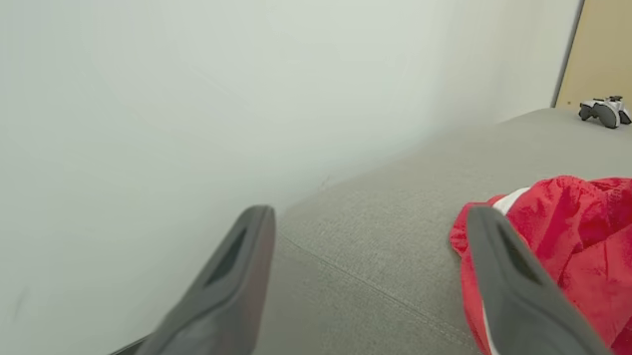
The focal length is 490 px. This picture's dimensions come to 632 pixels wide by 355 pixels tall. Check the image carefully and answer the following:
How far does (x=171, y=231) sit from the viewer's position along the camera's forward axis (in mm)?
814

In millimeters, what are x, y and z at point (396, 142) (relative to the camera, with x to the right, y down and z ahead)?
(207, -88, 1218)

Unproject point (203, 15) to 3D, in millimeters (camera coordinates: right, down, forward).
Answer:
(-159, -233, 725)

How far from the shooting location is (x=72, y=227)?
691 mm

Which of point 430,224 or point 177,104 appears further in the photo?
point 177,104

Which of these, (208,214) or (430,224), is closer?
(430,224)

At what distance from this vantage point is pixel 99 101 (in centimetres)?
66.3

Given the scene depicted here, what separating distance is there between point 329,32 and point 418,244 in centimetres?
51.9

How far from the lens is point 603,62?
1781 millimetres

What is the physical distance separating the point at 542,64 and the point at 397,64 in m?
1.017

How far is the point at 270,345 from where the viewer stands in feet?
1.906

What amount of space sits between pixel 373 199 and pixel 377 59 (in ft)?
1.643

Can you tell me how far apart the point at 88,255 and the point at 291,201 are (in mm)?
394

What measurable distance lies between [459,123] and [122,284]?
1.052 metres

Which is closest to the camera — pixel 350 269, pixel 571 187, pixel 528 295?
pixel 528 295

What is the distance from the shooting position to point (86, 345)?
76.1 centimetres

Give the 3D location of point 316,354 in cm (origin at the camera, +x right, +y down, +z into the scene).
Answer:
(0.2, 19.7, 53.0)

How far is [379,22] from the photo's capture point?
1000 millimetres

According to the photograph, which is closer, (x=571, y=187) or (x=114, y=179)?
(x=571, y=187)

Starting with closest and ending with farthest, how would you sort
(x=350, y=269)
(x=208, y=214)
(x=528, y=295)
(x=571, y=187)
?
(x=528, y=295), (x=571, y=187), (x=350, y=269), (x=208, y=214)

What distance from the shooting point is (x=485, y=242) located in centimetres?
9.4

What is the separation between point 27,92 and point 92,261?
0.254m

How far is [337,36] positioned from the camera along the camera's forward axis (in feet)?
3.047
